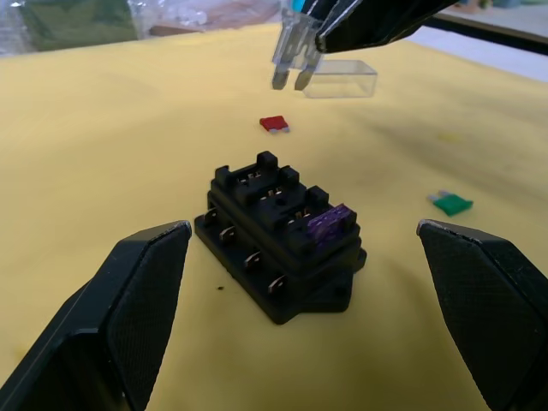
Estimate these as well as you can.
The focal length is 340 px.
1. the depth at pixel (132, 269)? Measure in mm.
67
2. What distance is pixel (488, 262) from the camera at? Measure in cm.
7.0
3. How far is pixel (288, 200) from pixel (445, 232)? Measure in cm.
6.2
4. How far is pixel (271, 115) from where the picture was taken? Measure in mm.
272
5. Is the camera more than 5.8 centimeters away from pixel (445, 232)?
yep
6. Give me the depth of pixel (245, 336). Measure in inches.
4.7
